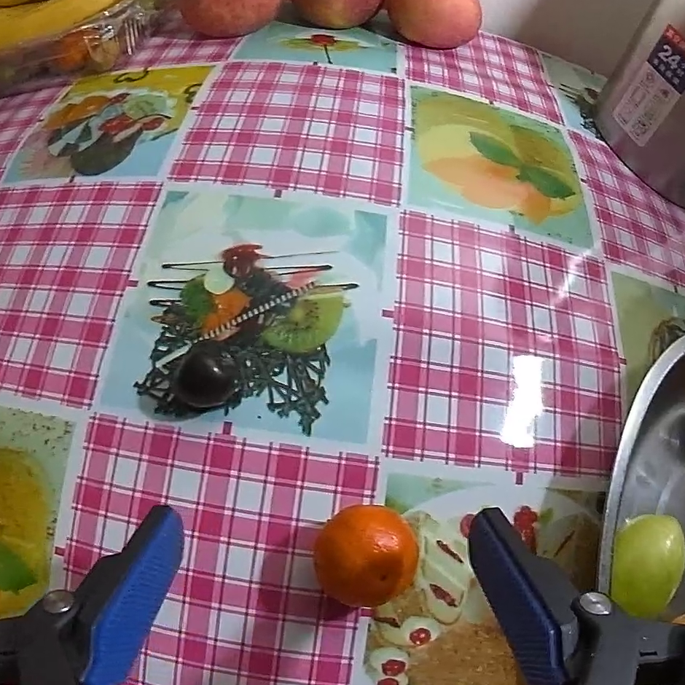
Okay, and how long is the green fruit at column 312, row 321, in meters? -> 0.037
